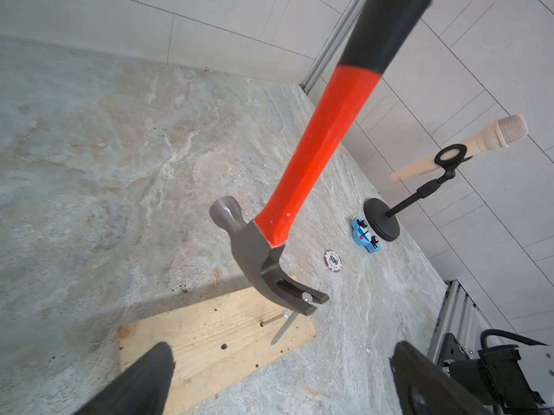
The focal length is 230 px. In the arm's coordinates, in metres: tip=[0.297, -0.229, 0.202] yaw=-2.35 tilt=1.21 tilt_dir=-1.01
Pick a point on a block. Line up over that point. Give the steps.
Block: at (205, 341)
Where the gripper would land: (193, 384)
Gap right in the picture ≈ 0.004 m
Gap up in the picture ≈ 0.032 m
Picture right, in the arm's axes = (cos(yaw), sin(yaw)) = (cos(-2.35), sin(-2.35)) = (-0.703, -0.711)
Picture up, in the arm's axes = (-sin(yaw), cos(yaw)) = (0.711, -0.703)
Move = gap right × picture right + gap up × picture up = 0.004 × (-0.703, -0.711) + 0.032 × (0.711, -0.703) = (0.020, -0.025) m
Goal = tip + move = (0.297, -0.229) + (0.020, -0.025) = (0.317, -0.254) m
Distance to move = √(0.020² + (-0.025)²) = 0.032 m
Lined up already (within 0.02 m)? 0.032 ≥ 0.02, so no
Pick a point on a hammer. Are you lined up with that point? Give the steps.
Hammer: at (248, 258)
Where the gripper would land: (193, 384)
Gap right in the picture ≈ -0.004 m
Gap up in the picture ≈ 0.057 m
Picture right, in the arm's axes = (cos(yaw), sin(yaw)) = (cos(-2.35), sin(-2.35)) = (-0.703, -0.711)
Picture up, in the arm's axes = (-sin(yaw), cos(yaw)) = (0.711, -0.703)
Move = gap right × picture right + gap up × picture up = -0.004 × (-0.703, -0.711) + 0.057 × (0.711, -0.703) = (0.043, -0.037) m
Goal = tip + move = (0.297, -0.229) + (0.043, -0.037) = (0.340, -0.266) m
Distance to move = √(0.043² + (-0.037)²) = 0.057 m
Lined up (within 0.02 m)? 0.057 ≥ 0.02, so no
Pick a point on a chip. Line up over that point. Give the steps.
Chip: at (333, 261)
Where the gripper would land: (193, 384)
Gap right in the picture ≈ 0.211 m
Gap up in the picture ≈ 0.180 m
Picture right, in the arm's axes = (cos(yaw), sin(yaw)) = (cos(-2.35), sin(-2.35)) = (-0.703, -0.711)
Picture up, in the arm's axes = (-sin(yaw), cos(yaw)) = (0.711, -0.703)
Move = gap right × picture right + gap up × picture up = 0.211 × (-0.703, -0.711) + 0.180 × (0.711, -0.703) = (-0.020, -0.277) m
Goal = tip + move = (0.297, -0.229) + (-0.020, -0.277) = (0.277, -0.506) m
Distance to move = √((-0.020)² + (-0.277)²) = 0.278 m
Lined up already (within 0.02 m)? 0.278 ≥ 0.02, so no
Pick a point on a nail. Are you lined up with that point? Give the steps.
Nail: at (286, 325)
Where the gripper would land: (193, 384)
Gap right in the picture ≈ 0.080 m
Gap up in the picture ≈ 0.049 m
Picture right, in the arm's axes = (cos(yaw), sin(yaw)) = (cos(-2.35), sin(-2.35)) = (-0.703, -0.711)
Picture up, in the arm's axes = (-sin(yaw), cos(yaw)) = (0.711, -0.703)
Move = gap right × picture right + gap up × picture up = 0.080 × (-0.703, -0.711) + 0.049 × (0.711, -0.703) = (-0.021, -0.091) m
Goal = tip + move = (0.297, -0.229) + (-0.021, -0.091) = (0.276, -0.320) m
Distance to move = √((-0.021)² + (-0.091)²) = 0.093 m
Lined up (within 0.02 m)? 0.093 ≥ 0.02, so no
